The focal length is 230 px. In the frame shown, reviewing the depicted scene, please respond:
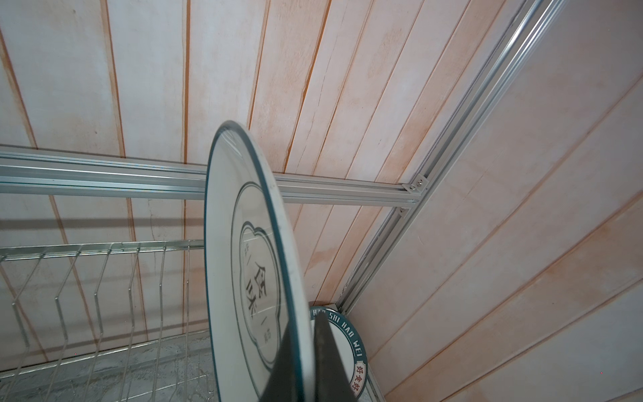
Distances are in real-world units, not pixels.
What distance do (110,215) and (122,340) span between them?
0.28m

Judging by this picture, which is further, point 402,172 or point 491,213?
point 402,172

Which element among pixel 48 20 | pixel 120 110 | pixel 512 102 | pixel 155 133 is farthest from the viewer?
pixel 512 102

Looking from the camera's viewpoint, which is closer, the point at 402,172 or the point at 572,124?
the point at 572,124

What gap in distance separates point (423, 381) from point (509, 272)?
11.22 inches

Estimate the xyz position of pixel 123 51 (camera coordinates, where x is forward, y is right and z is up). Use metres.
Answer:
(0.228, -0.188, 0.139)

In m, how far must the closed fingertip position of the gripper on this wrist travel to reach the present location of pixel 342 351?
0.55

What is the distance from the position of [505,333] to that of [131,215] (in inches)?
23.75

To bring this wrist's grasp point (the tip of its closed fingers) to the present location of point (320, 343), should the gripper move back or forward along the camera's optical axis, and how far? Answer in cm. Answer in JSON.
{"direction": "back", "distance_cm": 2.1}

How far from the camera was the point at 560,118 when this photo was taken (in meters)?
0.32

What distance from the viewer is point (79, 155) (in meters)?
0.25

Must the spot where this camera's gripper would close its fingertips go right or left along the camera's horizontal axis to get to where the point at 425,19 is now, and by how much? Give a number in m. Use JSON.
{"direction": "right", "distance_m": 0.158}

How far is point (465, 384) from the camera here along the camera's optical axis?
0.41m

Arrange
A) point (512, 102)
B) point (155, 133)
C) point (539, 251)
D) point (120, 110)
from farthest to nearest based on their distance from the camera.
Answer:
point (512, 102) > point (539, 251) > point (155, 133) > point (120, 110)

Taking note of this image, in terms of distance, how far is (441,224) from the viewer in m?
0.46

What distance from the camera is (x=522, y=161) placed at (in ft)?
1.17

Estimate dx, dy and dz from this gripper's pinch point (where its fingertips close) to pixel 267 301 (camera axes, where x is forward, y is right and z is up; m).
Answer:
(0.037, -0.025, -0.006)

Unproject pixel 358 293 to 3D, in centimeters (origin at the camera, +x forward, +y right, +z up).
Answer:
(64.2, 14.3, -25.3)

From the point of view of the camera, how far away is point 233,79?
273mm

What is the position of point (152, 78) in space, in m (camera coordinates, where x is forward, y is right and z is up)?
(0.248, -0.172, 0.123)

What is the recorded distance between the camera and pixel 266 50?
26.8 cm

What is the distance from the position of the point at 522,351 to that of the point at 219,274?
0.46 metres

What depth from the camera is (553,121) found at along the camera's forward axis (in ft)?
1.08

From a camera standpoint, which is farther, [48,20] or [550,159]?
[550,159]

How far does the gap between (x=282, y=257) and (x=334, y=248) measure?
485mm

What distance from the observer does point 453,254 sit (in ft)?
1.45

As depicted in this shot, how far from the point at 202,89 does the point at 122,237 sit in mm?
244
